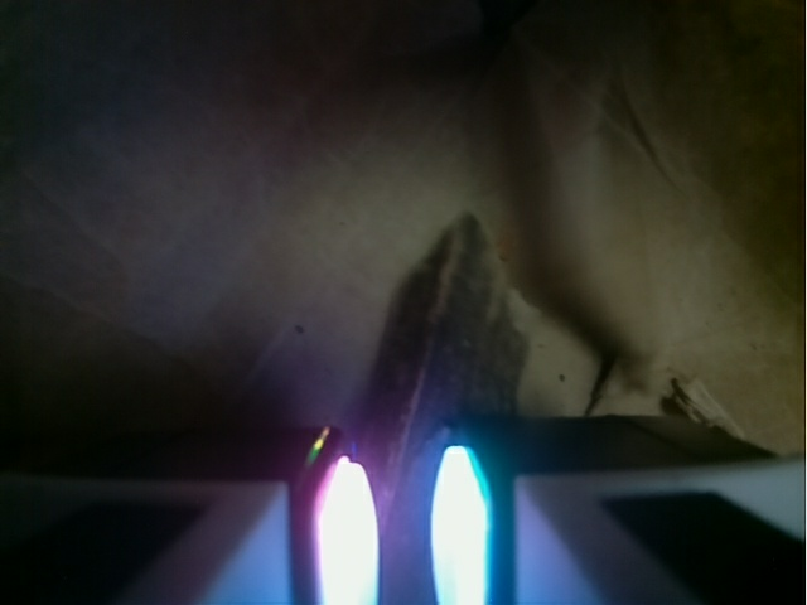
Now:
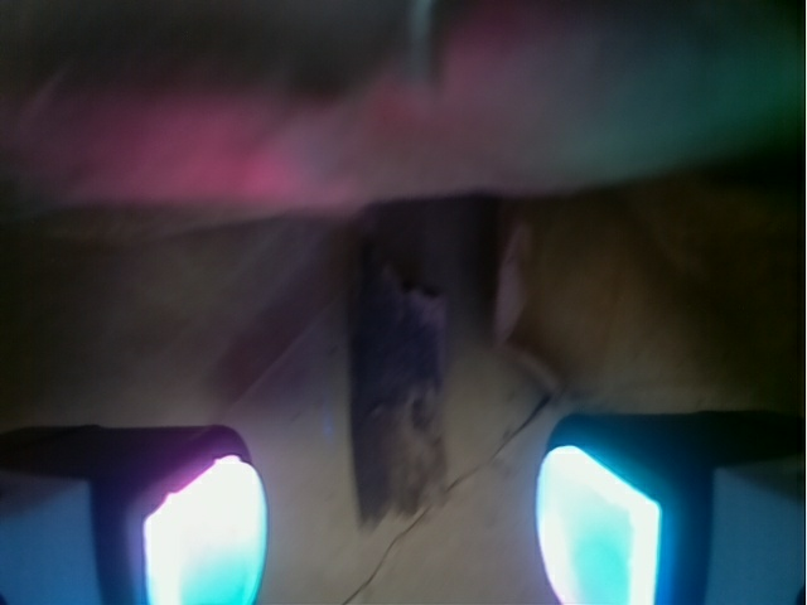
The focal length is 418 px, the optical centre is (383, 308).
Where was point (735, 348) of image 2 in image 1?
[767, 281]
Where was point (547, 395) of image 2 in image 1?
[604, 366]
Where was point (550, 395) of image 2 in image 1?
[607, 365]
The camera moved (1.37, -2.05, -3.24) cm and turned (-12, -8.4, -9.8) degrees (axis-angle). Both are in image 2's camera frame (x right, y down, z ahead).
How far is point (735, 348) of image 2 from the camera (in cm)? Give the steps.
In image 1: (767, 281)
Lens distortion: too large to triangulate
Depth ≈ 12.0 cm
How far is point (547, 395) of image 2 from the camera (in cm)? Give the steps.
In image 1: (604, 366)
Lens distortion: small
Without the rotation = (604, 366) rotated by (12, 8.4, 9.8) degrees = (678, 325)
Shift in x = 678 - 547 = 131 px
Pixels from centre = 678 - 383 = 295 px
Depth = (focal length × move right - pixels from centre × move ahead) / shift = (418 × 1.37 - 295 × (-3.24)) / 131 = (572.66 - (-955.8)) / 131 = 1528.46 / 131 = 11.7 cm
